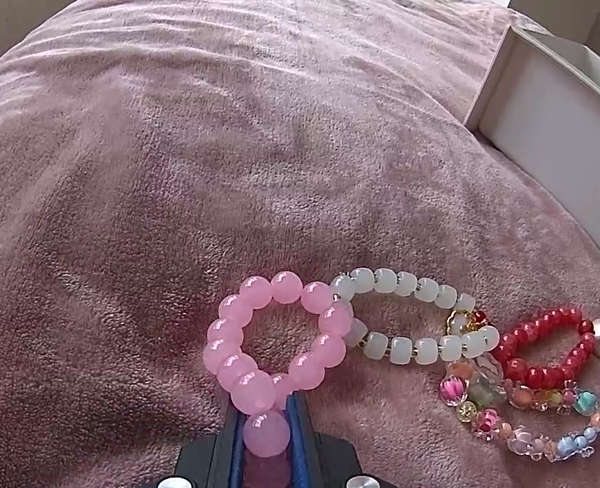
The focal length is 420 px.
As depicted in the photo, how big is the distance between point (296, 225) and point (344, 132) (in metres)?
0.085

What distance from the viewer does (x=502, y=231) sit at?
227 mm

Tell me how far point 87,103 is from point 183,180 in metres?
0.087

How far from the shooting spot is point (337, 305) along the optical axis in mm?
148

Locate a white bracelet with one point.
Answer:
(412,323)

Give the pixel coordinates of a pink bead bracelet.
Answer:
(273, 336)

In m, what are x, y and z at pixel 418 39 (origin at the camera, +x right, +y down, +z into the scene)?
(0.133, -0.227, 0.416)

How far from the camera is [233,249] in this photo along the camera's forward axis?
16.4 centimetres

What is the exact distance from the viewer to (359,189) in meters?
0.209

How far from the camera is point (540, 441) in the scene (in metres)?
0.142

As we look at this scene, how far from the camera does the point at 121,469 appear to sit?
0.099m

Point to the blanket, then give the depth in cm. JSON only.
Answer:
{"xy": [114, 211], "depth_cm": 15.8}

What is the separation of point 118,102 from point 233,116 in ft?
0.208

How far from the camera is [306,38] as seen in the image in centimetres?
33.6

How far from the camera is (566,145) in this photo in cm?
26.0

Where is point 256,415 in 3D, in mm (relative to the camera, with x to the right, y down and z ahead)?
(-11, 47, 109)

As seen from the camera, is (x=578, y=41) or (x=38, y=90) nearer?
(x=38, y=90)

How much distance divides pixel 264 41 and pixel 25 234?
0.801 feet

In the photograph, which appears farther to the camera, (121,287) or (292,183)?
(292,183)

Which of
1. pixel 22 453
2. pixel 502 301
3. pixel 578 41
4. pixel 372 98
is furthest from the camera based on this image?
pixel 578 41
